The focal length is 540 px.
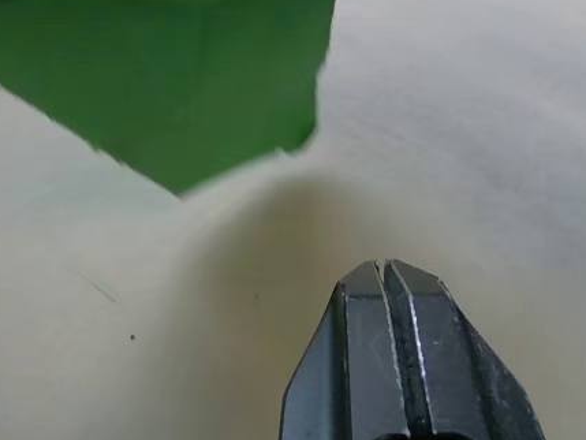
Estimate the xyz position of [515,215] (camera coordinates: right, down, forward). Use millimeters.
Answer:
(103, -2, 240)

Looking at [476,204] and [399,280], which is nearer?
[399,280]

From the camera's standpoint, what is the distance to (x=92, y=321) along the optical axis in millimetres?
170

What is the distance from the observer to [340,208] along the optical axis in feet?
0.74

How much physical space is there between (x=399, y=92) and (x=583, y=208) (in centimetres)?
11.3

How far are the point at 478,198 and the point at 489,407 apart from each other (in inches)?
7.73

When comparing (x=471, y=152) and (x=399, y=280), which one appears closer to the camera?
(x=399, y=280)

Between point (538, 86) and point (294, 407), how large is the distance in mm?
327

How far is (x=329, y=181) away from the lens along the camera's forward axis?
0.23 meters

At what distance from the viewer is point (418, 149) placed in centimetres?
26.0

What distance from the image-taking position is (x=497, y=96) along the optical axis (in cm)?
31.0

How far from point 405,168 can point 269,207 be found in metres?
0.07

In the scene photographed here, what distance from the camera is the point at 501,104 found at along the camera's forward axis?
12.00 inches

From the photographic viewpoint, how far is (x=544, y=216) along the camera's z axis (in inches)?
9.60

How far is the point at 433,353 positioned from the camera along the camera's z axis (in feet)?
0.21

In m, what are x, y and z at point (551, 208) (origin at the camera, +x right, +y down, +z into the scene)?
(0.124, -0.006, 0.249)

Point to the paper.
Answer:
(190, 69)
